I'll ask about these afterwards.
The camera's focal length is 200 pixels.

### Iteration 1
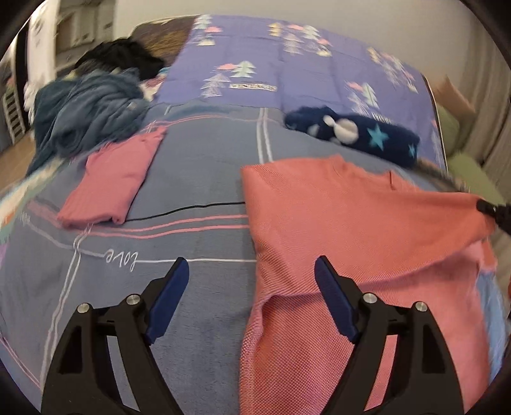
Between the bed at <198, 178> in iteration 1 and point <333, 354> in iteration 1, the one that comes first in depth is point <333, 354> in iteration 1.

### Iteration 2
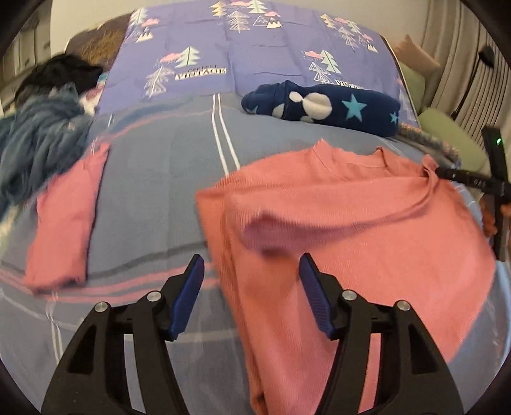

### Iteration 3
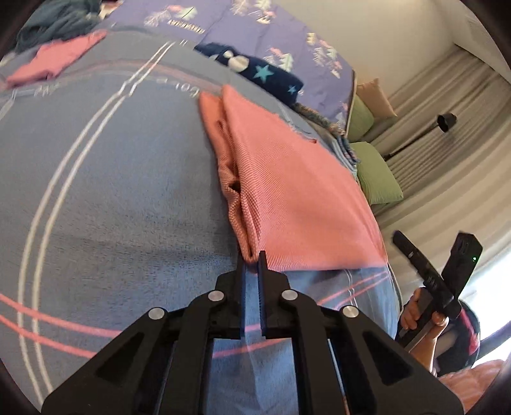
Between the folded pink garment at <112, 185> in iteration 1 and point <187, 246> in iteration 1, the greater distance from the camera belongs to the folded pink garment at <112, 185> in iteration 1.
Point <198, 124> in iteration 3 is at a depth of 0.191 metres.
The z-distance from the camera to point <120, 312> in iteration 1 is 0.057 metres.
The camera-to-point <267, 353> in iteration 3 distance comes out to 0.107 metres.
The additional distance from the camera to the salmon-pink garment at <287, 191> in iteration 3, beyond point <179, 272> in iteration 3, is 0.107 metres.
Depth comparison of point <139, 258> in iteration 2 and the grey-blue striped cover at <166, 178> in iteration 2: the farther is the grey-blue striped cover at <166, 178> in iteration 2.
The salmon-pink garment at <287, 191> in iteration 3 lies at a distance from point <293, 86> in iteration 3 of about 0.433 metres.
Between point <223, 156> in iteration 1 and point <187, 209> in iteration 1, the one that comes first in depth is point <187, 209> in iteration 1.
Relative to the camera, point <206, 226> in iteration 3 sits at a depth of 0.134 metres.
